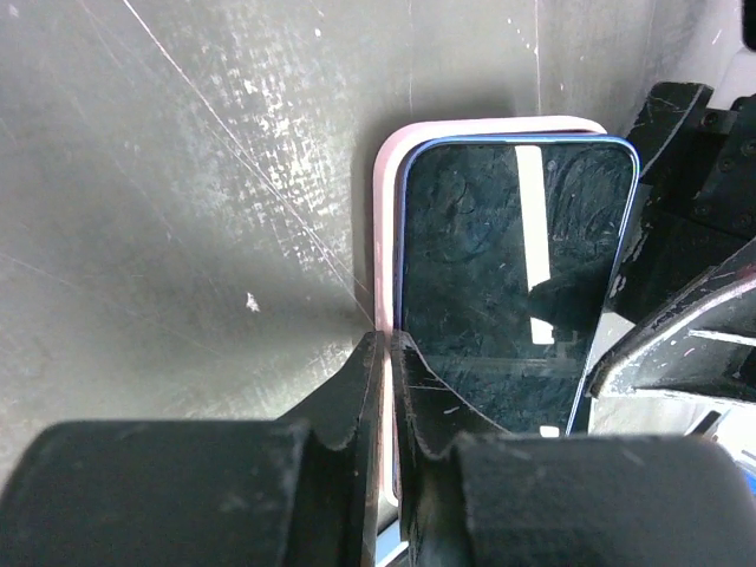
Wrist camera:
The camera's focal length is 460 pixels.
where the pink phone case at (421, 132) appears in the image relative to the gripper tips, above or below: Above.
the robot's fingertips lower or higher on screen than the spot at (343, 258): Lower.
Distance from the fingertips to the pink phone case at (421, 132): 65 mm.
